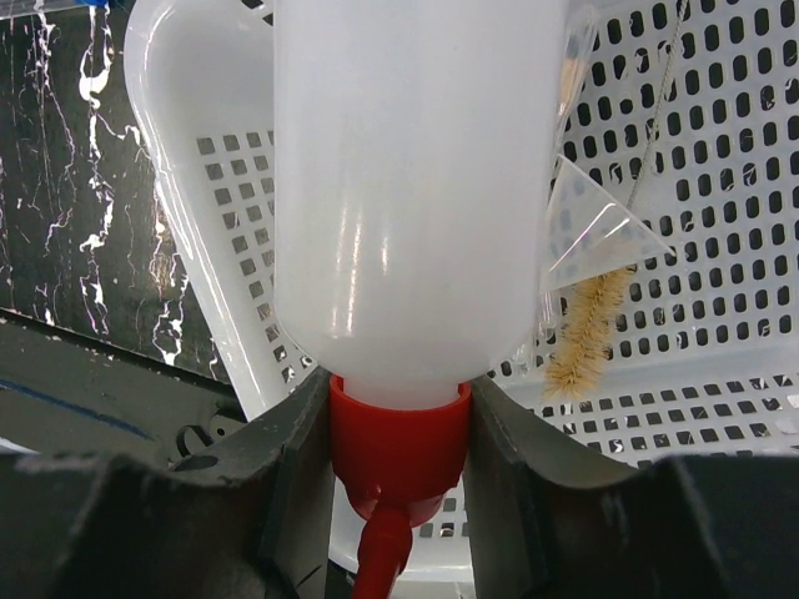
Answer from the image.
(1) Counting items across the picture from one side, which side, left or right, should you count from for the tan bristle brush near <589, 335> to be counted before the white squeeze bottle near <402, 187>?
A) right
B) left
Solution: A
(2) Starting at the tan bristle brush near <589, 335> in the picture, which horizontal direction leads toward the white squeeze bottle near <402, 187>, right or left?
A) right
B) left
Solution: B
(3) If the image were displayed upside down on a monitor, which of the white squeeze bottle near <402, 187> or the tan bristle brush near <589, 335> would a viewer see further up the screen?
A) the white squeeze bottle
B) the tan bristle brush
Solution: B
